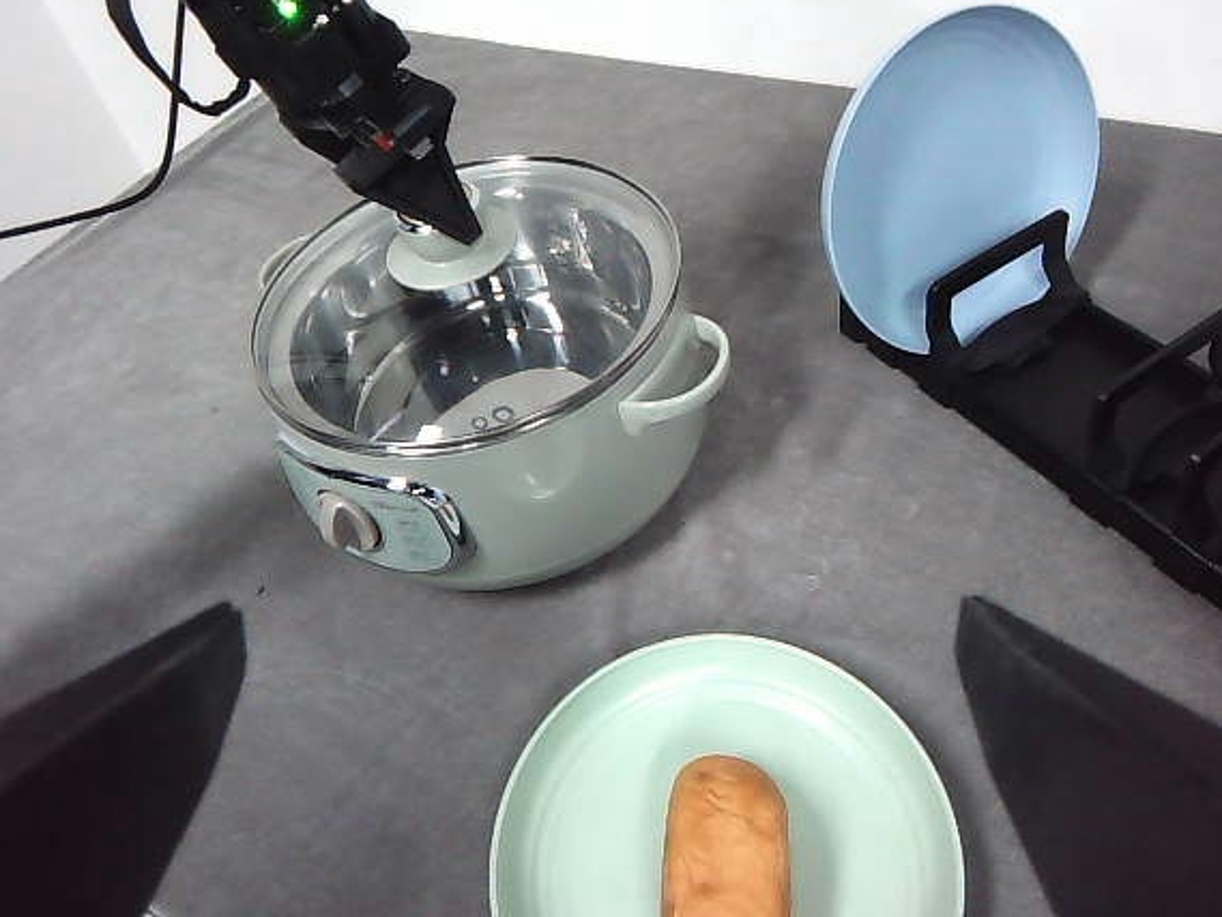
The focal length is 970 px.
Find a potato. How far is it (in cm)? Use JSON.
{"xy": [726, 832], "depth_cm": 39.8}
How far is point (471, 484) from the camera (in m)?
0.466
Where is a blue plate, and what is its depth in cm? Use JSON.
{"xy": [958, 144], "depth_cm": 58.2}
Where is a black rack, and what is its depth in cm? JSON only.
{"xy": [1119, 426], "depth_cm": 54.1}
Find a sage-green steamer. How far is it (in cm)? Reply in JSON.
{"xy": [542, 499], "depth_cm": 48.1}
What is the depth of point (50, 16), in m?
1.485
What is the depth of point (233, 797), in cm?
49.6
